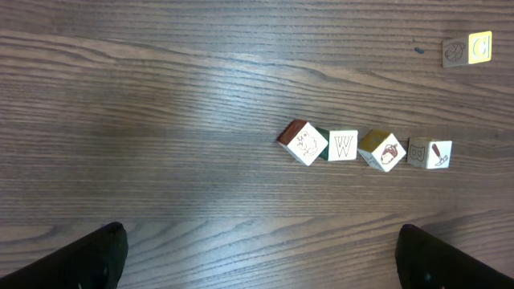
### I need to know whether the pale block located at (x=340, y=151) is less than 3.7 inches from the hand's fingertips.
No.

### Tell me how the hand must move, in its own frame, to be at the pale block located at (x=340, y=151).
3.1 inches to the right; 1.7 inches down; 6.0 inches forward.

